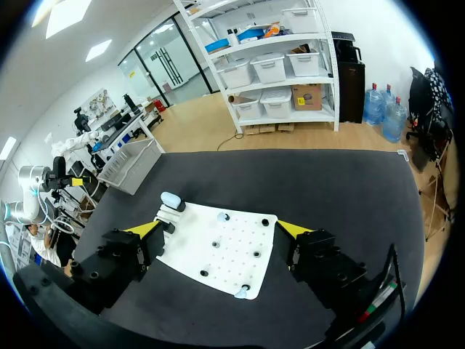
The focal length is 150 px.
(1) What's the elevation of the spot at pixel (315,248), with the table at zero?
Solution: 19.2 centimetres
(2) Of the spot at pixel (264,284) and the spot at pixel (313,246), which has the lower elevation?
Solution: the spot at pixel (264,284)
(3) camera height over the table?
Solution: 27.2 centimetres
